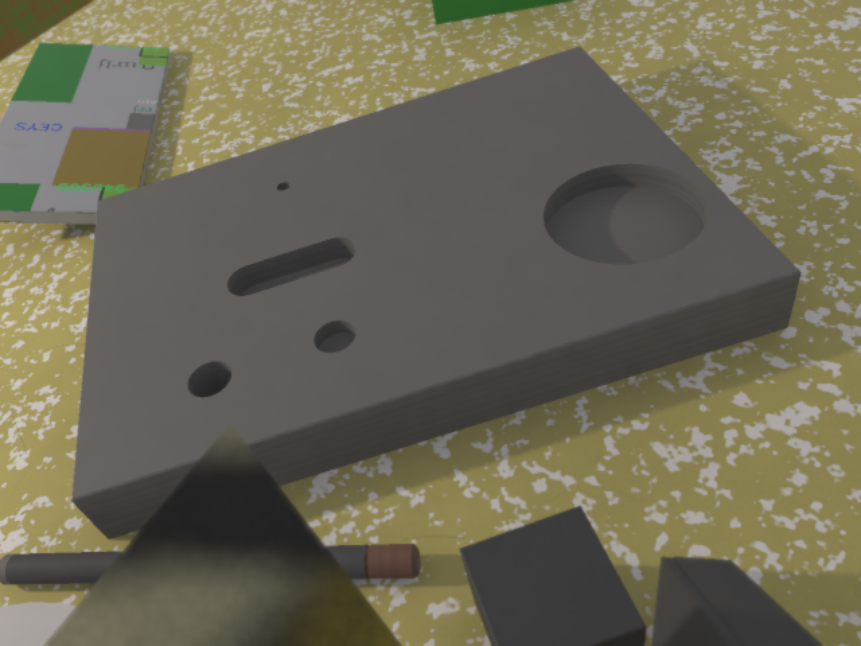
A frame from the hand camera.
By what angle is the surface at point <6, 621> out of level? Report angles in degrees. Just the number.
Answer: 0
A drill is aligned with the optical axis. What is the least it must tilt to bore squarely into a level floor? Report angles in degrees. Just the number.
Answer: 44
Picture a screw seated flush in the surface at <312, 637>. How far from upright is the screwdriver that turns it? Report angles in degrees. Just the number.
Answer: 77
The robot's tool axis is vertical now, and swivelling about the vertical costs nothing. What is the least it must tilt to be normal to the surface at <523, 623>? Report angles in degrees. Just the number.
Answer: 0
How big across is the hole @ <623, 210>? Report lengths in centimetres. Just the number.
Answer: 5
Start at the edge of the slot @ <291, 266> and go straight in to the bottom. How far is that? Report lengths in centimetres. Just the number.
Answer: 1
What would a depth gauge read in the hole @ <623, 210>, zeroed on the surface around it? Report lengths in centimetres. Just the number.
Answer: 1
